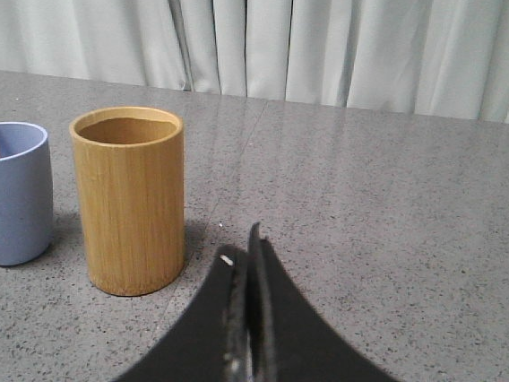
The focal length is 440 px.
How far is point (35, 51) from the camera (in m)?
0.868
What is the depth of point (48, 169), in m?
0.373
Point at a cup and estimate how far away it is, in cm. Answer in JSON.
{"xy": [127, 148], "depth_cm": 29.7}
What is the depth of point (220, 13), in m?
0.756
